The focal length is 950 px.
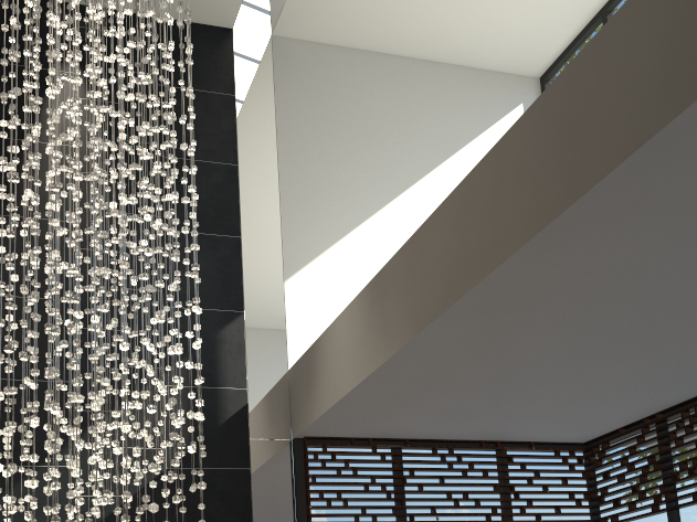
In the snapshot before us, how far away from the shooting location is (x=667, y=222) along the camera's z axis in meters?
3.64

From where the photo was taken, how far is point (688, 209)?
3551mm

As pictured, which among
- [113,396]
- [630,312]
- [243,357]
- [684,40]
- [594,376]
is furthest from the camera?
[243,357]

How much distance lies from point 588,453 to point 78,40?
14.7 ft

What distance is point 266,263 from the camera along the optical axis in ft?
22.6

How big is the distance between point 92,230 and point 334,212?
2.61 m

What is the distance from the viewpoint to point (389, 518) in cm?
640

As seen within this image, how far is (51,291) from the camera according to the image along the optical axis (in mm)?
4913

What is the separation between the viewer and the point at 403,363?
4.99 meters

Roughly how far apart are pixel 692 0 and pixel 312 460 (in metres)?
4.06

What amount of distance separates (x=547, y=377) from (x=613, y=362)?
383mm

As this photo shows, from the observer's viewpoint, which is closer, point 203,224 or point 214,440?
point 214,440

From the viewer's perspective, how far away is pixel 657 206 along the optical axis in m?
3.52

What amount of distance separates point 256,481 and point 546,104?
136 inches

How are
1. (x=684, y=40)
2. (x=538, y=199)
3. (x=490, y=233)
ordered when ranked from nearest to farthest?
(x=684, y=40)
(x=538, y=199)
(x=490, y=233)

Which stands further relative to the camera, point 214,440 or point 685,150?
point 214,440

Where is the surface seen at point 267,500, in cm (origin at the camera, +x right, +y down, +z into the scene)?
(-54, 158, 617)

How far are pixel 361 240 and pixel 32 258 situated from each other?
9.82ft

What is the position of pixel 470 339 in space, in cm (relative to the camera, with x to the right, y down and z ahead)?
(59, 38, 470)

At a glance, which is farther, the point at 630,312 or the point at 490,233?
the point at 630,312

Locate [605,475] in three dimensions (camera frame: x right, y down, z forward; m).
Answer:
(1.87, 1.53, 6.78)

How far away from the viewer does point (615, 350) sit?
502 centimetres

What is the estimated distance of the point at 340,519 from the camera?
6.28 metres
